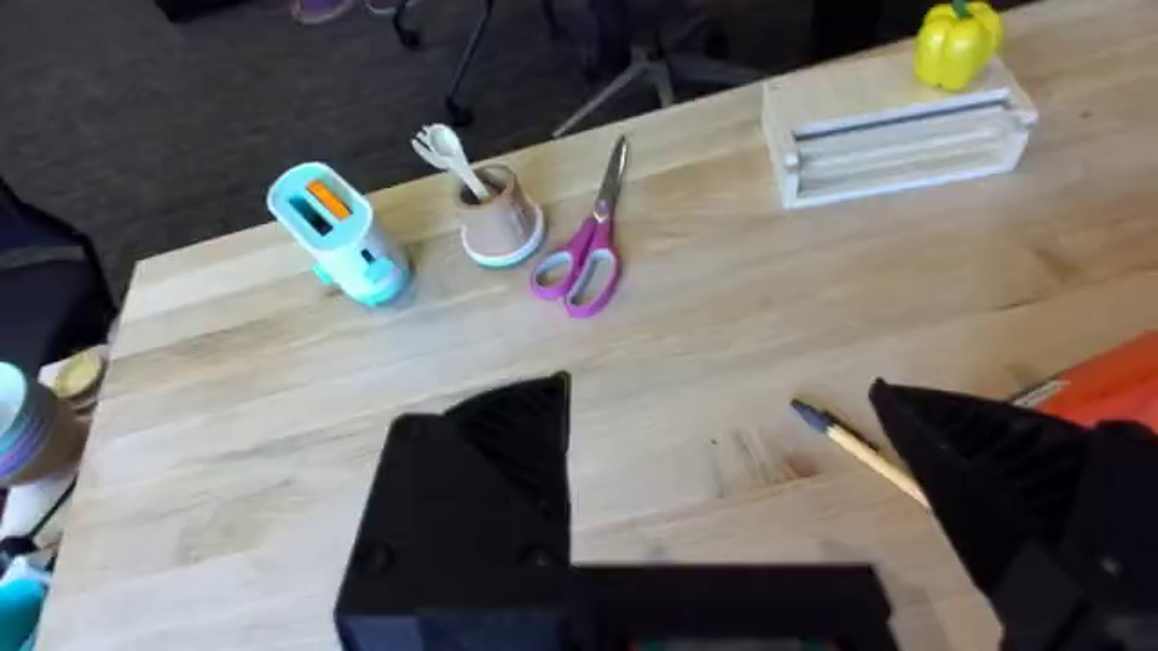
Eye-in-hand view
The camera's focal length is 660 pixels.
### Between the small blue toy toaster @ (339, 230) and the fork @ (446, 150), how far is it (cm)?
My estimate is 11.0 centimetres.

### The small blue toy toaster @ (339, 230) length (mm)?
It comes to about 149 millimetres.

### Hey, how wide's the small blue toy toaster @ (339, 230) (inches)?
It's about 2.5 inches across.

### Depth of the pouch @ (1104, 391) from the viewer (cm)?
Roughly 35.8 centimetres from the viewpoint.

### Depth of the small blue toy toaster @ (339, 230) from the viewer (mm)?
Looks like 541 millimetres.

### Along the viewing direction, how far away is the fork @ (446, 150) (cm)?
Close to 55.0 centimetres.

